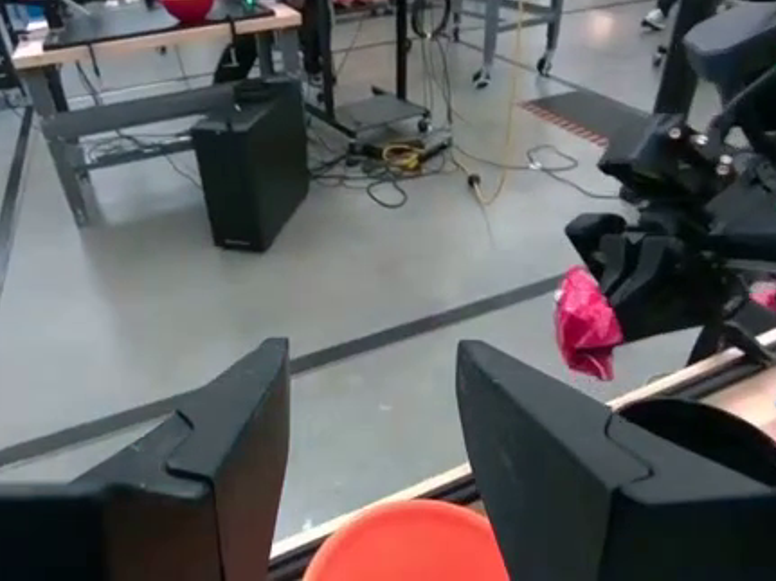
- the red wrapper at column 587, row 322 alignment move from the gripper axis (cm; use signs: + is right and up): 14.1, -9.0
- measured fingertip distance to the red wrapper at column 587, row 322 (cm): 26.4
